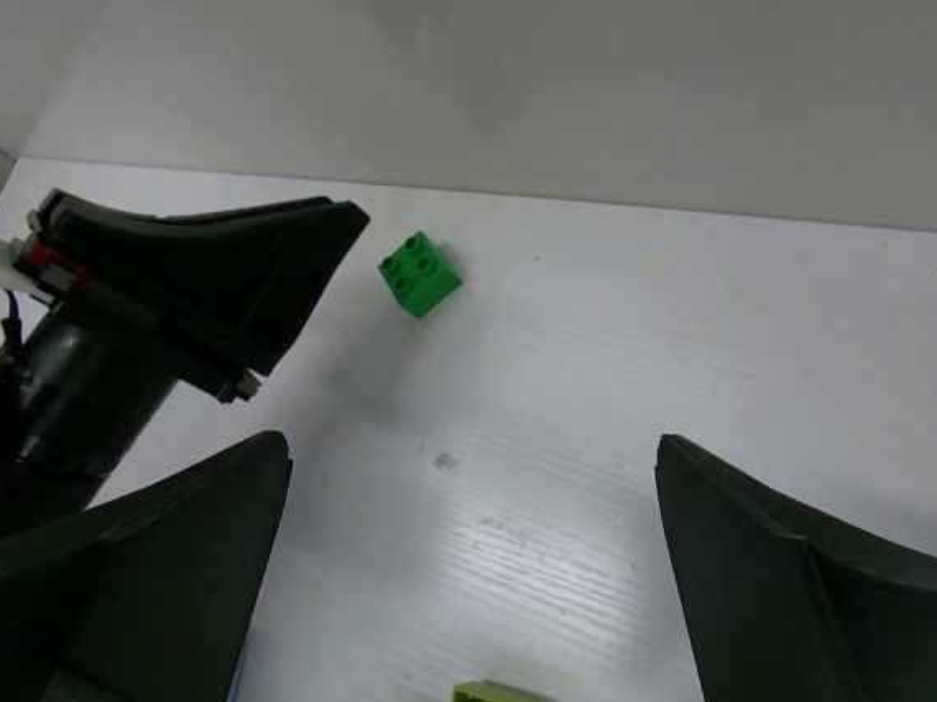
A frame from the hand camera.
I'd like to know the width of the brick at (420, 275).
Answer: Roughly 3.3 centimeters.
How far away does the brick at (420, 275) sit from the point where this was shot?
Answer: Roughly 33.7 centimeters.
